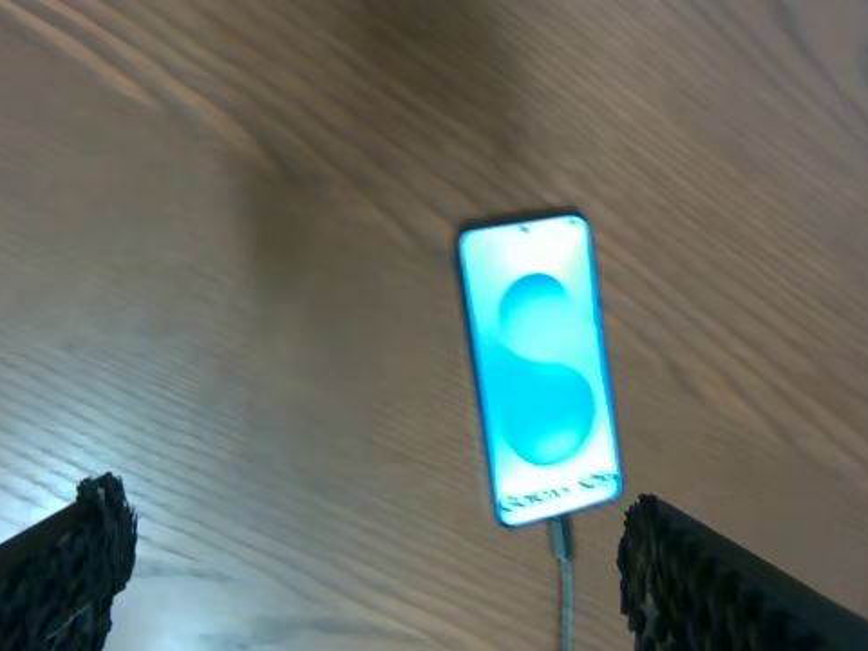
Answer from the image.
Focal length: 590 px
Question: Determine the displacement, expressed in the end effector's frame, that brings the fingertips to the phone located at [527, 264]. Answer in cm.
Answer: 7.7 cm right / 3.2 cm down / 21.3 cm forward

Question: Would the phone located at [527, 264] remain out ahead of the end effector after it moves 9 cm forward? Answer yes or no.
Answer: yes

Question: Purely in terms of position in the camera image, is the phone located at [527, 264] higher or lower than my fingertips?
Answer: higher

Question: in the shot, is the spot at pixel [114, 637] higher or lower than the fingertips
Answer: lower

